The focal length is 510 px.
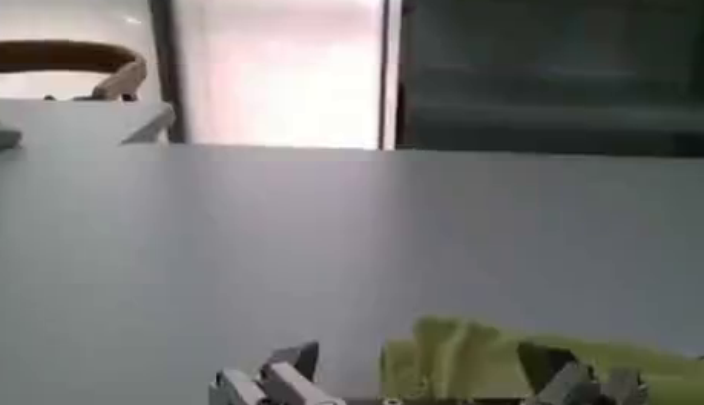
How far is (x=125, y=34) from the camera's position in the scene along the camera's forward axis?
171.7cm

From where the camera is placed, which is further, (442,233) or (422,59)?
(422,59)

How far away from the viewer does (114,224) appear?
16.16 inches

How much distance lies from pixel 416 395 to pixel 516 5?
138.1cm

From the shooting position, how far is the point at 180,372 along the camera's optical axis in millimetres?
256

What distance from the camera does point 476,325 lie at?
25.7 cm

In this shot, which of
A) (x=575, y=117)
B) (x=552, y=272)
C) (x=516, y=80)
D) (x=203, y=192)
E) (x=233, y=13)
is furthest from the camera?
(x=233, y=13)

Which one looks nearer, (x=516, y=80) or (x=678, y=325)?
(x=678, y=325)

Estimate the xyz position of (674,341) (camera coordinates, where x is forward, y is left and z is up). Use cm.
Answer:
(27.6, -18.7, -8.1)

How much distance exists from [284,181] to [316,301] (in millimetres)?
210

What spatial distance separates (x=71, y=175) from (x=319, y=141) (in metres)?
1.299

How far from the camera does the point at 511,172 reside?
1.769 feet

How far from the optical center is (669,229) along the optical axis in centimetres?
41.6

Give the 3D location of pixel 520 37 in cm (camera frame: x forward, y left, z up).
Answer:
(142.2, -47.9, 46.5)

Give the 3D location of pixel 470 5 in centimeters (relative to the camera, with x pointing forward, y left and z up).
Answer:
(139.0, -32.5, 53.8)

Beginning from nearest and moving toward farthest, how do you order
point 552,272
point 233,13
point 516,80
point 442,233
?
1. point 552,272
2. point 442,233
3. point 516,80
4. point 233,13

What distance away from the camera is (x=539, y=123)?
3.653ft

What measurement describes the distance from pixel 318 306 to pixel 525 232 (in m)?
0.195

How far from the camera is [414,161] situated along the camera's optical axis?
56.4 cm

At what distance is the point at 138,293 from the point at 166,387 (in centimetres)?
9.3

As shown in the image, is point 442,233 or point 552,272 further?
point 442,233

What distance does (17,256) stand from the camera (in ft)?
1.184

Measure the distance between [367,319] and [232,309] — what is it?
0.081 meters
